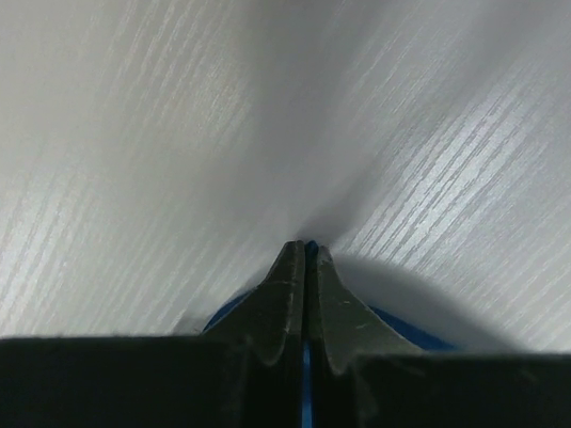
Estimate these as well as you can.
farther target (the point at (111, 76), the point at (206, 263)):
point at (206, 263)
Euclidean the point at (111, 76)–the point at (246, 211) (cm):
5.5
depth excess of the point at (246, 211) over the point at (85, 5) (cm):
2.6
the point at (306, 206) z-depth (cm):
14.3
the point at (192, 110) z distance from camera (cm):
13.2
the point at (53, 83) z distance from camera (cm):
13.2
